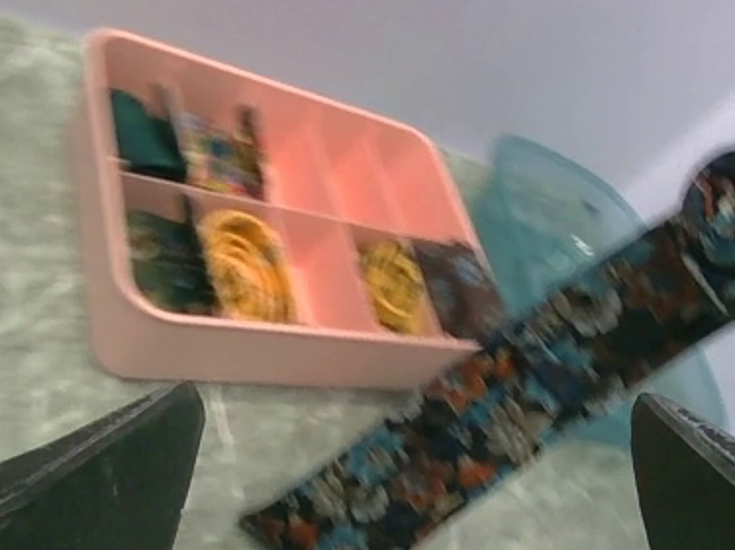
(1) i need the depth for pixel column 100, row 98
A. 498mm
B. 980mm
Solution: A
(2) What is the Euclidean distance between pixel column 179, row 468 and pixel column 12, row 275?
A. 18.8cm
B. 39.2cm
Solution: B
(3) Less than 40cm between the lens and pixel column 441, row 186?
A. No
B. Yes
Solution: A
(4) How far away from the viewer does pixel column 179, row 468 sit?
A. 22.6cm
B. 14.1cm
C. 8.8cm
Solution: B
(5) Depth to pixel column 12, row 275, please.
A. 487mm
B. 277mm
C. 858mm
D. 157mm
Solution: A
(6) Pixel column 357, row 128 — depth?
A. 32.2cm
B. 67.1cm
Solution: B
